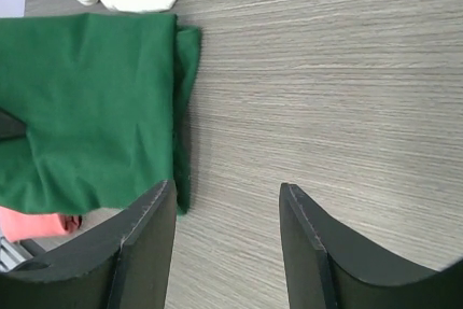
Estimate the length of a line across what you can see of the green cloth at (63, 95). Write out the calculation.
True span: about 19.3 cm
Endpoints: (62, 18), (66, 214)
Apparent span = sqrt((66 - 62)^2 + (214 - 18)^2) = 196 px
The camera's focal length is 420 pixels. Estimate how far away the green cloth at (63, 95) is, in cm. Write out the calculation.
Distance = focal length * true span / apparent span = 420 * 19.3 / 196 = 41.4 cm
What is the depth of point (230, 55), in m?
0.365
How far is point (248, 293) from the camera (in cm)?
34.6
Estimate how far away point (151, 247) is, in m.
0.102
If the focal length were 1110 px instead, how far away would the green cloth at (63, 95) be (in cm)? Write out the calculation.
Distance = focal length * true span / apparent span = 1110 * 19.3 / 196 = 109.3 cm
